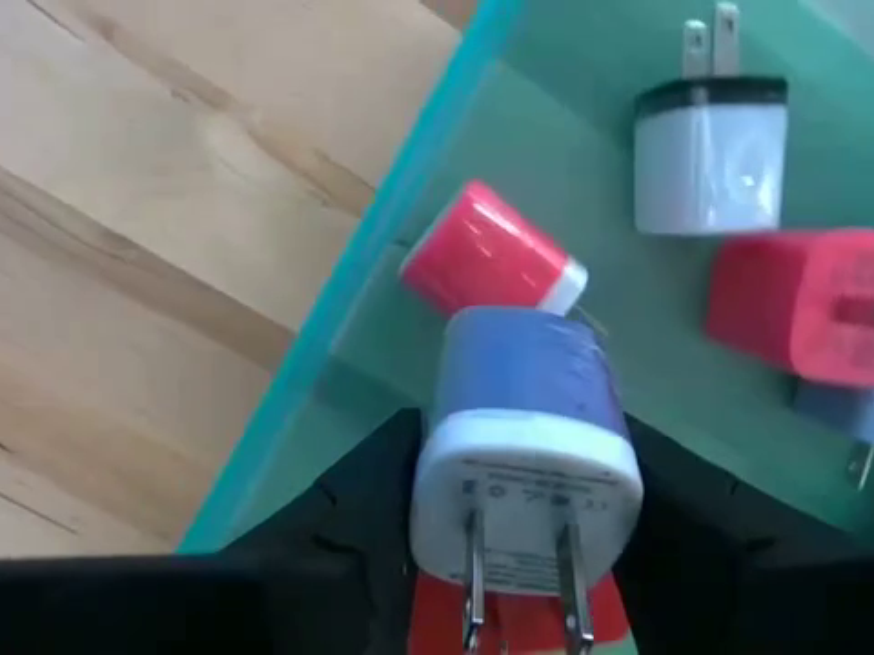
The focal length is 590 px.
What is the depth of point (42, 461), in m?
0.154
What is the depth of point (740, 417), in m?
0.171
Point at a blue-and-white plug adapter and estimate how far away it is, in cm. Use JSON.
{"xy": [525, 423], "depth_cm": 7.5}
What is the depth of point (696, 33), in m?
0.152
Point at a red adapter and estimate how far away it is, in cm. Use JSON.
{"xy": [827, 310], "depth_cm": 12.7}
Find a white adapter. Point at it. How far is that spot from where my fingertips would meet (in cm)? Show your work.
Where the fingertips would meet: at (518, 429), depth ≈ 10.9 cm
White adapter: at (705, 157), depth ≈ 12.7 cm
Ahead = object depth − fingertip depth = 12.7 − 10.9 = 1.8 cm
Right of the fingertips ≈ 4.2 cm
Down from the fingertips ≈ -5.6 cm
Distance = √(ahead² + right² + down²) = √(1.8² + 4.2² + (-5.6)²) = 7.2 cm
